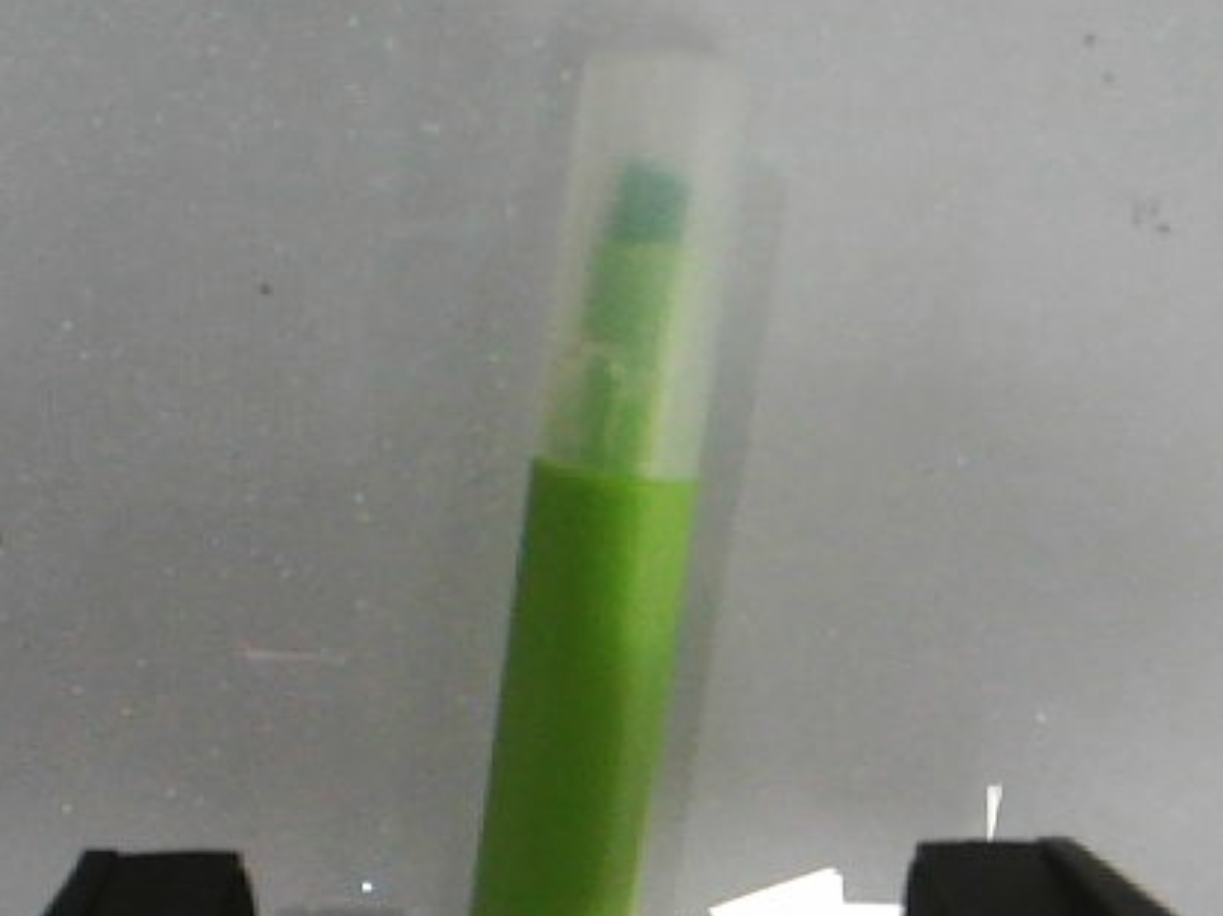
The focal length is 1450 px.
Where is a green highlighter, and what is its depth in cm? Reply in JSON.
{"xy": [658, 122], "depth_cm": 13.0}
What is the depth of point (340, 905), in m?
0.144
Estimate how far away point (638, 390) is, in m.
0.132
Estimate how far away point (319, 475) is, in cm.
13.6
